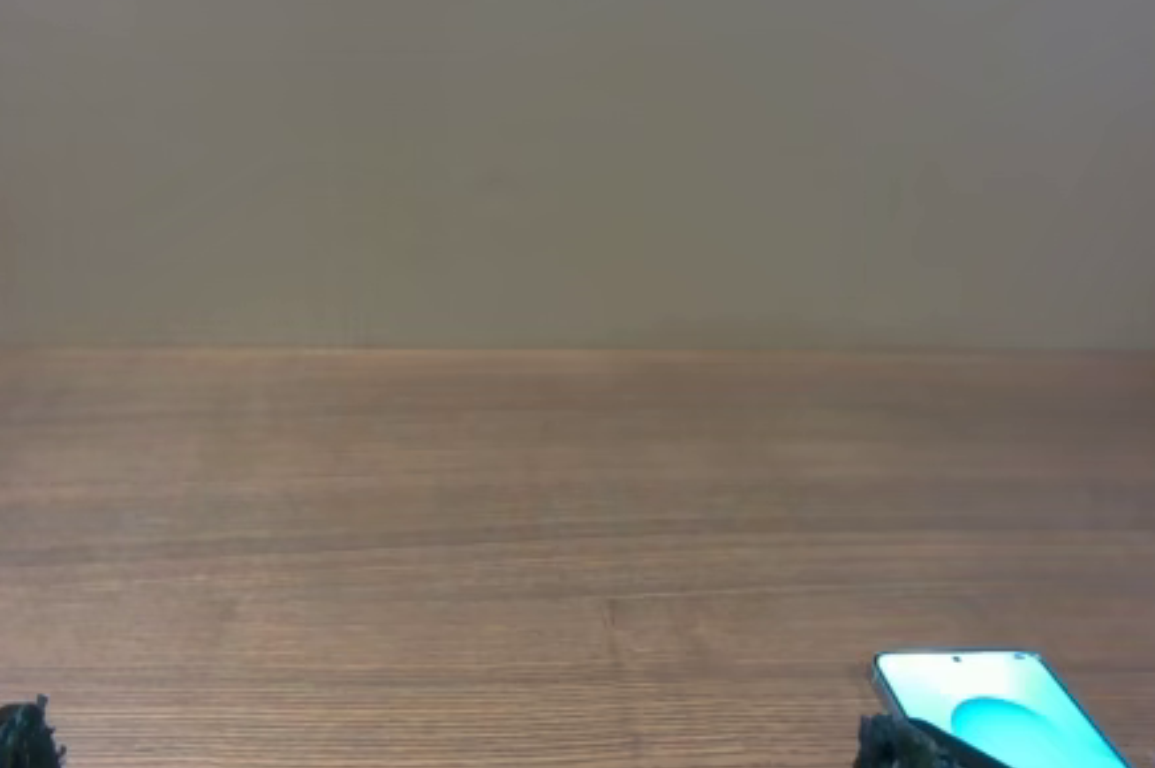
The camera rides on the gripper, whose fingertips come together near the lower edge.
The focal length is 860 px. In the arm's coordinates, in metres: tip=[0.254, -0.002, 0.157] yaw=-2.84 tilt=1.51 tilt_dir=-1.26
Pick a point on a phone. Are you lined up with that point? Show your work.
Phone: pixel (984, 692)
Where the gripper would land, going straight down: below the picture
Offset right in the picture ≈ 0.198 m
Offset up in the picture ≈ 0.176 m
Picture right, in the arm's axes = (cos(yaw), sin(yaw)) = (cos(-2.84), sin(-2.84)) = (-0.955, -0.297)
Picture up, in the arm's axes = (-sin(yaw), cos(yaw)) = (0.297, -0.955)
Move = offset right × picture right + offset up × picture up = 0.198 × (-0.955, -0.297) + 0.176 × (0.297, -0.955) = (-0.137, -0.227) m
New position = tip + move = (0.254, -0.002) + (-0.137, -0.227) = (0.117, -0.229) m
Length of the move = √((-0.137)² + (-0.227)²) = 0.265 m
Lined up (within 0.02 m)? 0.265 ≥ 0.02, so no
